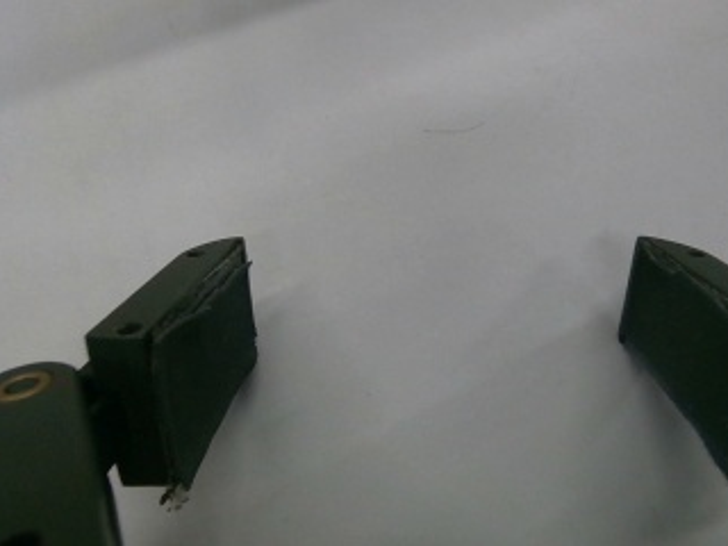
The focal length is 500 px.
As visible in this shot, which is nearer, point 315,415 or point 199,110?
point 315,415

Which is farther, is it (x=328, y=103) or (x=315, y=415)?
(x=328, y=103)

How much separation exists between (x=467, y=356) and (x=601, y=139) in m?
0.07

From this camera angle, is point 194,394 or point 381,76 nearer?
point 194,394

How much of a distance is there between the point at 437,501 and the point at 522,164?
0.273ft

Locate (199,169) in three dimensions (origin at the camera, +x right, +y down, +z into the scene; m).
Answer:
(-0.043, -0.027, 0.134)

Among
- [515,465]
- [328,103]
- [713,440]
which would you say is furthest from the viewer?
[328,103]

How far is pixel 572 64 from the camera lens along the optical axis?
0.456 feet

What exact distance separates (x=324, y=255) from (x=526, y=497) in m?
0.07

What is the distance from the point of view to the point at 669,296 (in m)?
0.08

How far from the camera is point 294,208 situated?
0.13m

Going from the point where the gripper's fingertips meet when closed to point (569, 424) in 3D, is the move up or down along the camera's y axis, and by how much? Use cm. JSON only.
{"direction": "down", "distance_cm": 2.9}

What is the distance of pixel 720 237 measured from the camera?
0.11 meters

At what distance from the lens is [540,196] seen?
12.1 centimetres

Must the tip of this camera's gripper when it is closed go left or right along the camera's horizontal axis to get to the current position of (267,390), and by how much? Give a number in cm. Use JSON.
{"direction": "left", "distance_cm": 4.0}

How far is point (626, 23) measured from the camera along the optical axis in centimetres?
14.4

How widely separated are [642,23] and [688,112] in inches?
1.43

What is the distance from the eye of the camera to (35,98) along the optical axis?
0.495 ft

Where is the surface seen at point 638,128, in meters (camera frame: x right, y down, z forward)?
(0.074, -0.039, 0.127)

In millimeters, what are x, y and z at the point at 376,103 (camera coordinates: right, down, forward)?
(4, -48, 139)

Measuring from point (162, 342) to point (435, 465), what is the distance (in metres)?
0.06

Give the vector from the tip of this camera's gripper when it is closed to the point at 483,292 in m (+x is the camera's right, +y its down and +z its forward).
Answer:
(0.008, 0.002, 0.001)

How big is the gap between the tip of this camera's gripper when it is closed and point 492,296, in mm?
10

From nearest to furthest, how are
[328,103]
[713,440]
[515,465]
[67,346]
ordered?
[713,440] → [515,465] → [67,346] → [328,103]

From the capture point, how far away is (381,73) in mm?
144

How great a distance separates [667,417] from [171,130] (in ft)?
0.46

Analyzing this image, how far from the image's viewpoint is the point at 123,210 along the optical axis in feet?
0.43
